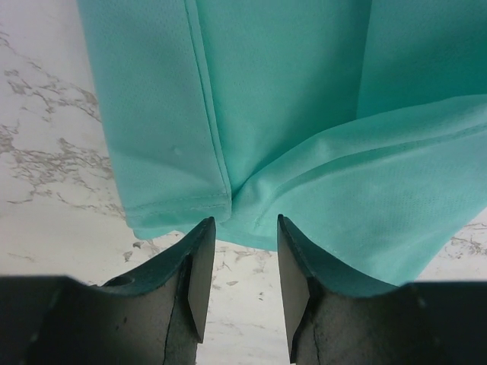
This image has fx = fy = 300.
With 4.7 cm more along my pointing direction, would I still be short of the cloth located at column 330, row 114? True or false?
Answer:
False.
How much left-right adjustment before the fingers are lined up with the cloth? I need it in cm.
Answer:
Right 4.2 cm.
